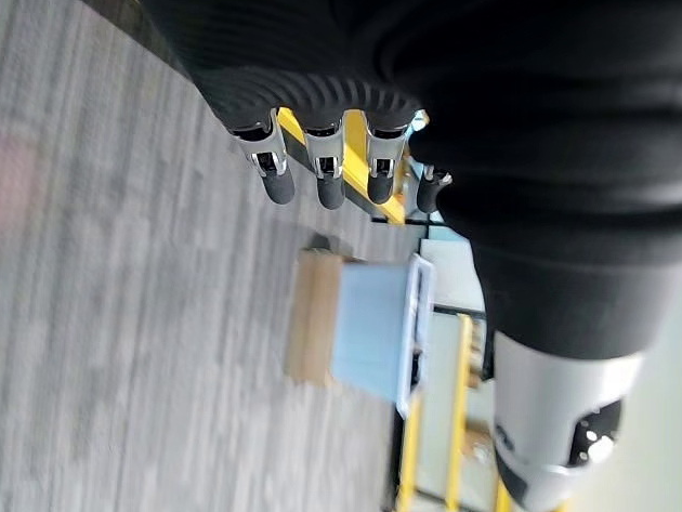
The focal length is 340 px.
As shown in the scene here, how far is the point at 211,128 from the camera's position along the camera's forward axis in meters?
0.707

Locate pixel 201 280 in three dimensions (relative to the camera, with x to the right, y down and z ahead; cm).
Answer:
(-29.6, 5.4, 72.9)

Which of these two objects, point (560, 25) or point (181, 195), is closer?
point (560, 25)

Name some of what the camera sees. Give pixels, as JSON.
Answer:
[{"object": "box", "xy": [375, 340]}]

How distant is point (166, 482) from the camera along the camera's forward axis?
0.703 m

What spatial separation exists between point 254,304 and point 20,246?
486mm

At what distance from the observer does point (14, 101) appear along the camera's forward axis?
44.3cm

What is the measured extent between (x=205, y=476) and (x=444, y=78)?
99.1cm

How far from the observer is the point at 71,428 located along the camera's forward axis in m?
0.535

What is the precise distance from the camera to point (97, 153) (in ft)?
1.753

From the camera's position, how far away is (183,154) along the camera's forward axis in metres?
0.658

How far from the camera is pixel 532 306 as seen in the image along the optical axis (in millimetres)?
63

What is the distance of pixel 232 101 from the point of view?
0.306ft

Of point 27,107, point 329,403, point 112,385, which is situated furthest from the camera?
point 329,403

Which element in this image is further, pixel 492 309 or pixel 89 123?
pixel 89 123

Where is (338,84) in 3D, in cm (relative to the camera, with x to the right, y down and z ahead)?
(-0.1, -3.9, 8.0)

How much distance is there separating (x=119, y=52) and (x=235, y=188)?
0.999ft

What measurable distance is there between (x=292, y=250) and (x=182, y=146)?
0.419 m
